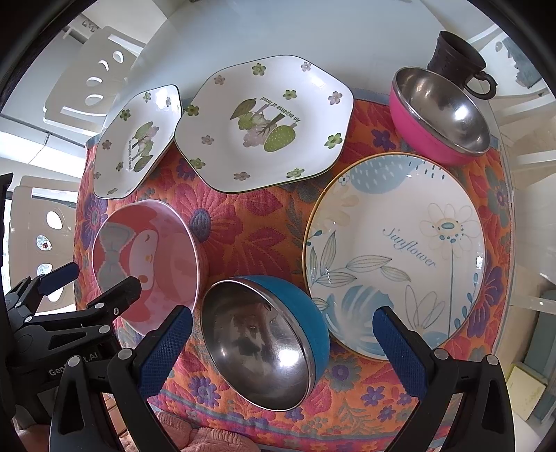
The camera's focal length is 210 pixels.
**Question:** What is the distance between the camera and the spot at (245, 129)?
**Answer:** Looks like 226 mm.

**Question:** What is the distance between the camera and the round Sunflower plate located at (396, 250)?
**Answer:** Looks like 196 mm.

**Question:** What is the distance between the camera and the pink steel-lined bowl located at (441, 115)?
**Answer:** Looks like 152 mm.

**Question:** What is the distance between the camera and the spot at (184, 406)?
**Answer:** Looks like 235 mm.

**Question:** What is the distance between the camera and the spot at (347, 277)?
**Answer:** Looks like 203 mm.

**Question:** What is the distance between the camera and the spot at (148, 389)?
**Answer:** Looks like 56 mm.

